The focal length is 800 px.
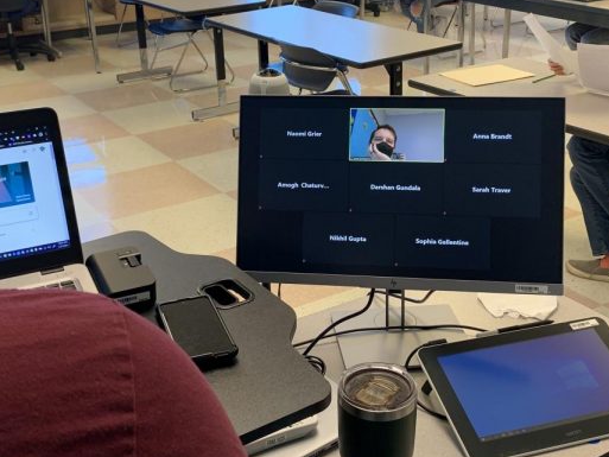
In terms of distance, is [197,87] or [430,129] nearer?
[430,129]

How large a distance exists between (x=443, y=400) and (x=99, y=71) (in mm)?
5848

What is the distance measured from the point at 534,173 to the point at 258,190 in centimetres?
48

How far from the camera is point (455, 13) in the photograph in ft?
24.8

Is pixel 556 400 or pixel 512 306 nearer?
pixel 556 400

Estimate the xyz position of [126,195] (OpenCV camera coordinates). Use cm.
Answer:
(-91, -17, 408)

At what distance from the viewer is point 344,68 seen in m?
3.95

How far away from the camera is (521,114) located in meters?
1.36

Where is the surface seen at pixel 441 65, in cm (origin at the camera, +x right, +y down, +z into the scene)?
(112, -134, 652)

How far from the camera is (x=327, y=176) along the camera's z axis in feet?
4.62

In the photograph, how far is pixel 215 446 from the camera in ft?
1.80

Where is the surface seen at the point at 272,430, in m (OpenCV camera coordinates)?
(-0.05, 0.28, 1.15)

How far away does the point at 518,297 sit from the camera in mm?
1641

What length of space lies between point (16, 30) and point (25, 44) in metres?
0.63

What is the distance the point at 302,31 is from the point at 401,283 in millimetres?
3211

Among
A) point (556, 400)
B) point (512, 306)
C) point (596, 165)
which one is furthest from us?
point (596, 165)

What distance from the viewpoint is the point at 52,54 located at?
702cm

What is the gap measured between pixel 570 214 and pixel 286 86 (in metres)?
1.57

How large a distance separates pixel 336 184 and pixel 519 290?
360 millimetres

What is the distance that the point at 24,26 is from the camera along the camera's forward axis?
25.5 feet

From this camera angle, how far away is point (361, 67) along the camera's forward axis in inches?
146

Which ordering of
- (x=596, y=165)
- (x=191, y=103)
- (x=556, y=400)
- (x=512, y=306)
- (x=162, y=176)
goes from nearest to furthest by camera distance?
(x=556, y=400)
(x=512, y=306)
(x=596, y=165)
(x=162, y=176)
(x=191, y=103)

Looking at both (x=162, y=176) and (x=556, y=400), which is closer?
(x=556, y=400)
